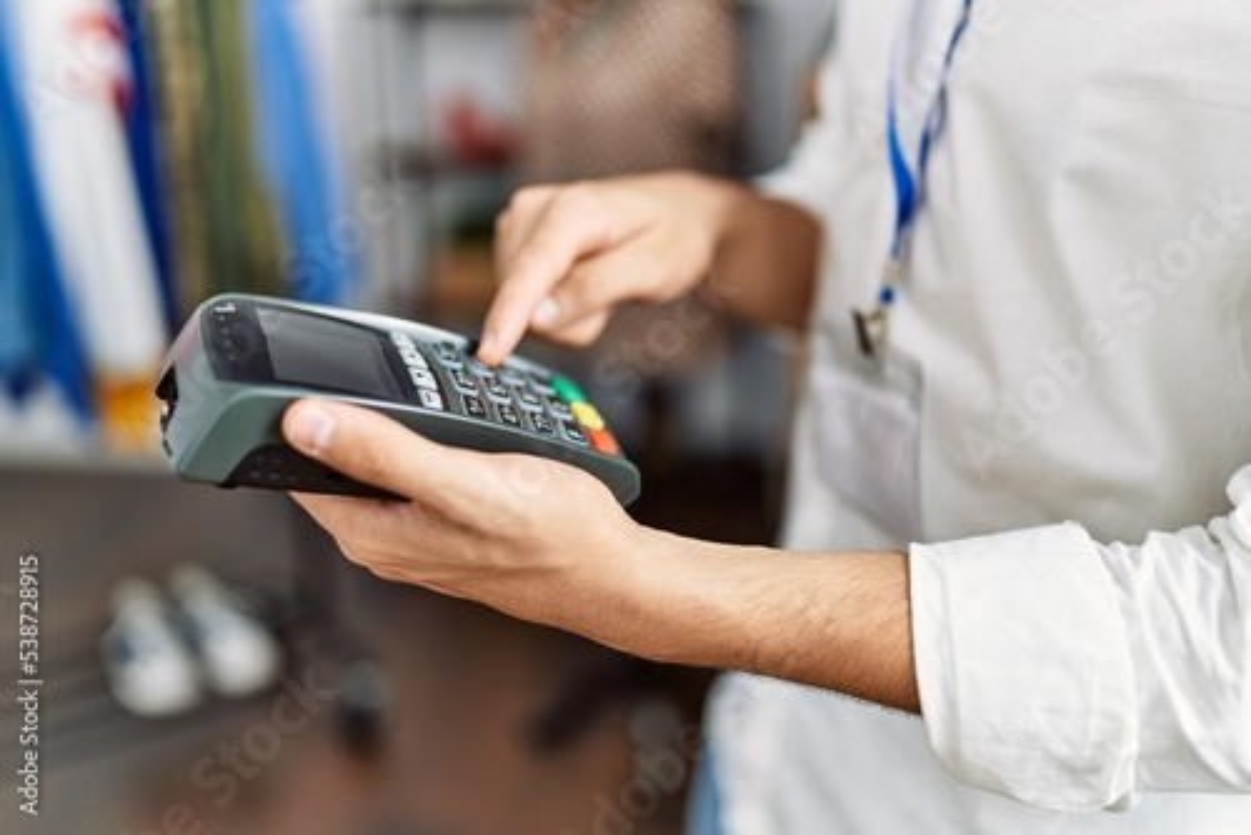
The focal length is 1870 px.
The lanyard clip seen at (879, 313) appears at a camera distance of 0.828 metres.
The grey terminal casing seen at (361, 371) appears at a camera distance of 0.703 metres.
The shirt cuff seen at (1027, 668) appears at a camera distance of 0.650 metres.
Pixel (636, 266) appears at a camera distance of 0.899 metres.
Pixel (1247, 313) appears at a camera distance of 0.684 metres.
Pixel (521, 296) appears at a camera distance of 0.810 metres.
